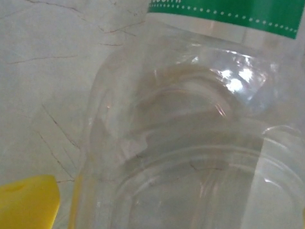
Q: How far do I need to slide sideways to line up with the bottle at 212,149?
A: Right 1.4 cm
Q: How far away along the pointing direction is the bottle at 212,149 from the gripper fingertips?
A: About 1.5 cm
